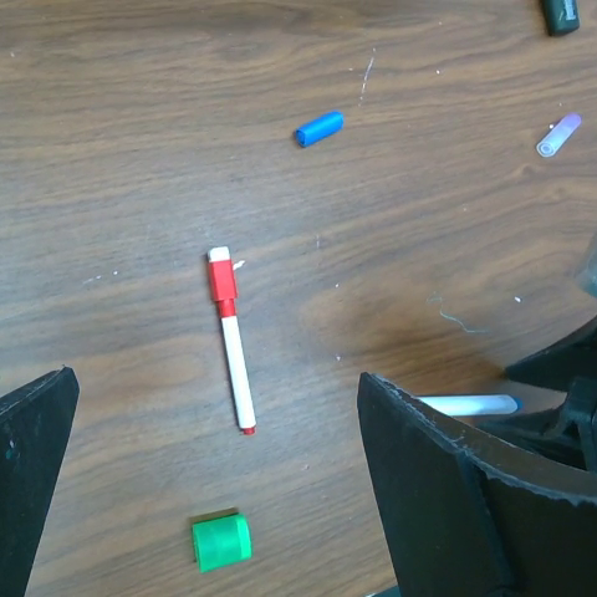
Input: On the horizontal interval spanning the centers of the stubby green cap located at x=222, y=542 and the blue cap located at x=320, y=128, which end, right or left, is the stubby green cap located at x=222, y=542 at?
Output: Left.
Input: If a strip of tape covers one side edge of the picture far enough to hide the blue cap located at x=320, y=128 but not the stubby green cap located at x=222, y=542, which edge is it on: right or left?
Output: Right.
